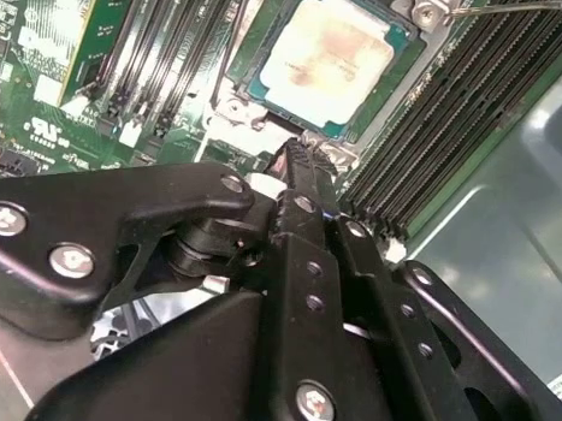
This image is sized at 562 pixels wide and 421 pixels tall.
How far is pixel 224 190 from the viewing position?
10.9cm

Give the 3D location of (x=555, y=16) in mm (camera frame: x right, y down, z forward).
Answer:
(106, -75, 184)

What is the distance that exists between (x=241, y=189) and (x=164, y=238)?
21 mm

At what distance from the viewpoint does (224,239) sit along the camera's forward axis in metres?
0.108

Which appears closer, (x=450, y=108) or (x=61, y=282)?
(x=61, y=282)

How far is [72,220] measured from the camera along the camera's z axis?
0.248 ft

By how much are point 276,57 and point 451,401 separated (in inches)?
5.69

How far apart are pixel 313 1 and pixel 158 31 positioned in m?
0.061

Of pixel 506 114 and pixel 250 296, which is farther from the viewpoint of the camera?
pixel 506 114

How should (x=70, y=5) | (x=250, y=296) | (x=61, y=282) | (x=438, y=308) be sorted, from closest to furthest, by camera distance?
(x=61, y=282), (x=250, y=296), (x=438, y=308), (x=70, y=5)

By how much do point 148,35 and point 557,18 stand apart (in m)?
0.160

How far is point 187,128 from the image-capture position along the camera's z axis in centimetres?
21.1

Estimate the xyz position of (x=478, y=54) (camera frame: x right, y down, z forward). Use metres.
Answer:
(0.080, -0.064, 0.195)

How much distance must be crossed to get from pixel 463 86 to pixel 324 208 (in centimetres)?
10.6

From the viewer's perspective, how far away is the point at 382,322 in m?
0.091

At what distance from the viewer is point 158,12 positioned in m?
0.180

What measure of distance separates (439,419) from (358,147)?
0.518ft

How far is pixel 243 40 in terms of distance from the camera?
188 millimetres

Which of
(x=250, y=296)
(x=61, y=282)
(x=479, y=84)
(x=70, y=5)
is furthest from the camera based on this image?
(x=479, y=84)

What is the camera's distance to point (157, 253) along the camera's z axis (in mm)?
109

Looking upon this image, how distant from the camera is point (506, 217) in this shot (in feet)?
0.660

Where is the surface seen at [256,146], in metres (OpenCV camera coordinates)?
(-0.010, -0.028, 0.206)

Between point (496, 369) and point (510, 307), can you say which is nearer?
point (496, 369)
